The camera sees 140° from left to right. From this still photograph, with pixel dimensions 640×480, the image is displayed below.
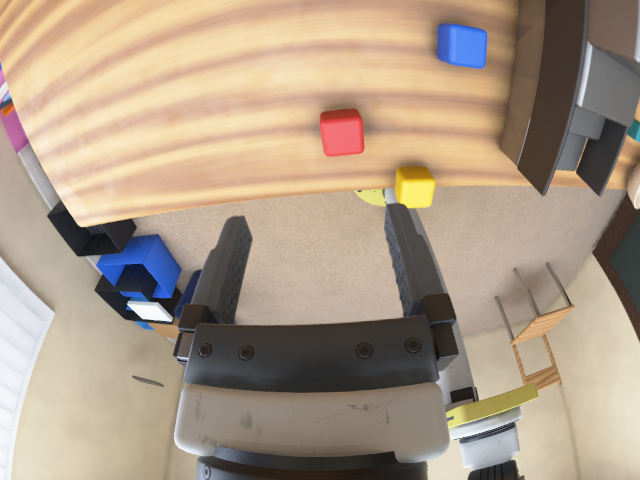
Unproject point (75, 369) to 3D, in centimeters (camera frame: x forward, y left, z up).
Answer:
(113.1, 176.2, -93.3)

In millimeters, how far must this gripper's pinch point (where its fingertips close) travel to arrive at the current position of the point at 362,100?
183

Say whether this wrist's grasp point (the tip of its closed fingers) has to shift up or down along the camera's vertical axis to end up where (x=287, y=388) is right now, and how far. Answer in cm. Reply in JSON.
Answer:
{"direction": "down", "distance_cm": 4.6}

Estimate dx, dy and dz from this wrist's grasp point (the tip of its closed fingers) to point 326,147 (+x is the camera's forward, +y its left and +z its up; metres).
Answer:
(0.117, -0.009, 0.082)

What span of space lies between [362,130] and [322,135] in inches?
1.53

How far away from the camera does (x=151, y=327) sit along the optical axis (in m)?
2.008

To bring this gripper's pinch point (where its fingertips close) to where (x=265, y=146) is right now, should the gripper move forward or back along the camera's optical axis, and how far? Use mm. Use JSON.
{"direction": "forward", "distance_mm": 152}

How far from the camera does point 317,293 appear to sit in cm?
182.0

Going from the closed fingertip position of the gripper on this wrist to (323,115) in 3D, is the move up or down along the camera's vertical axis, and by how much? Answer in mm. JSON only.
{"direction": "up", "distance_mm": 113}

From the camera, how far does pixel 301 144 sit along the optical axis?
281 mm

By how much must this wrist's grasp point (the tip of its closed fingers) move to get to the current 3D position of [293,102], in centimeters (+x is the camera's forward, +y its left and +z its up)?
(11.6, 2.5, 13.3)

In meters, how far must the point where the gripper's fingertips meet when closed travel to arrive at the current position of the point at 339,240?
1.323

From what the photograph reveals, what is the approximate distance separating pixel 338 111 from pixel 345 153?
0.146 feet

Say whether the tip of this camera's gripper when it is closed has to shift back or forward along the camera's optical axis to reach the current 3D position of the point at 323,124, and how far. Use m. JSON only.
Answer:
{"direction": "forward", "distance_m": 0.100}

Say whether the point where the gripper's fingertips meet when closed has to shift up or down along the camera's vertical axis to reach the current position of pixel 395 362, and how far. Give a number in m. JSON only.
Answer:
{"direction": "down", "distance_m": 0.040}

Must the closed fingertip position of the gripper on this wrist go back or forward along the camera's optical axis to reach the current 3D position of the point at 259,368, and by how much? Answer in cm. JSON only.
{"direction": "back", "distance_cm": 6.9}

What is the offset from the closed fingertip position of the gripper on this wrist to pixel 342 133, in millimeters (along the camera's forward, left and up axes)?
(106, -24, 92)

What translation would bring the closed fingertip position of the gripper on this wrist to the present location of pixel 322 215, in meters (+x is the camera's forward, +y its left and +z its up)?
(1.192, -0.015, 0.115)

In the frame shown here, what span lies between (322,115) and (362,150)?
0.053m

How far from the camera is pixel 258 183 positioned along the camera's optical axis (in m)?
0.317
